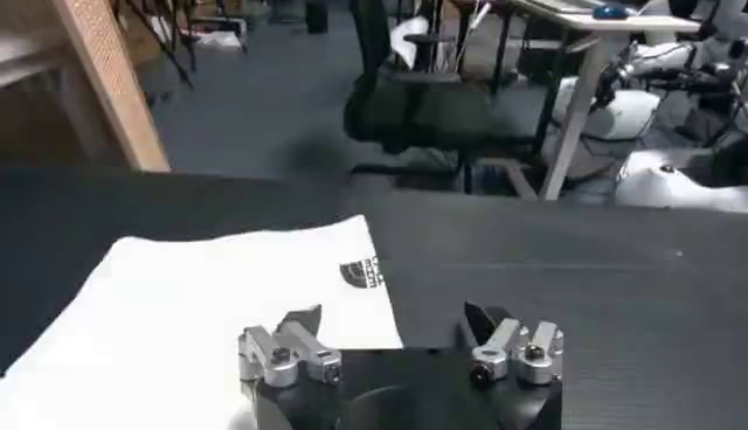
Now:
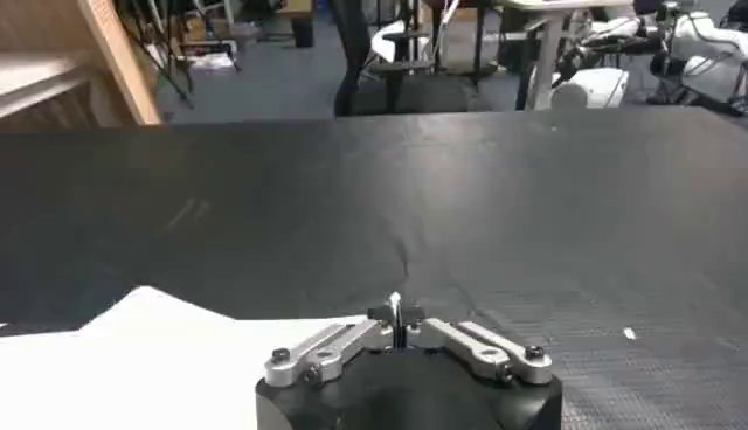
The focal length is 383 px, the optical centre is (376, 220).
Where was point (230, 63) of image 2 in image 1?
[238, 43]
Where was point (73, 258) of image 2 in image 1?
out of view
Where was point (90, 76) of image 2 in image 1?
[60, 63]
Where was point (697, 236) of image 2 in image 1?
out of view
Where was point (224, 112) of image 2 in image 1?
[227, 97]
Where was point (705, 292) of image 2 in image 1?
out of view
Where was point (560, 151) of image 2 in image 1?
[706, 313]
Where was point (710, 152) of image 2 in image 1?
out of view
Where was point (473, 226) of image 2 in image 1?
out of view
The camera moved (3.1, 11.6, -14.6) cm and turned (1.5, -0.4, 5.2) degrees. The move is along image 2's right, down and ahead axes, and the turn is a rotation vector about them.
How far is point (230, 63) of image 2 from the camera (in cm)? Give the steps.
Match in image 1: (238, 43)
Lens distortion: small
Corrected for the turn = (238, 43) rotated by (-1.5, 0.4, -5.2) degrees = (228, 68)
Parallax in y = 68 - 63 = 5 px, too small to triangulate
Depth ≈ 417.6 cm
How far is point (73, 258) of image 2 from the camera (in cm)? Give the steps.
Match in image 1: out of view, so can't triangulate
Depth ≈ 28.3 cm
